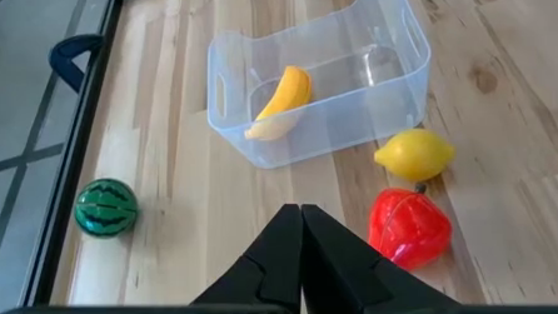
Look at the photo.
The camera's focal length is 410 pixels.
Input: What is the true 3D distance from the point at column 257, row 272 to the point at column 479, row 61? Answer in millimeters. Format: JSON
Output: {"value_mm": 398}
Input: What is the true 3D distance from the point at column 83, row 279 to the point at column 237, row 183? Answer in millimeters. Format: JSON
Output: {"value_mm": 191}
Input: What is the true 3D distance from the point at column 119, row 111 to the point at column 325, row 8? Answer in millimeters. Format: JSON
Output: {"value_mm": 307}
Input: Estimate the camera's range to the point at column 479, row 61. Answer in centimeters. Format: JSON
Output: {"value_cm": 39.5}
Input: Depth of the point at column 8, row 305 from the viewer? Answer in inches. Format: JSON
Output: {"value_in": 64.1}
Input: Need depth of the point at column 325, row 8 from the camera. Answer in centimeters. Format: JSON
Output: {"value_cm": 51.7}
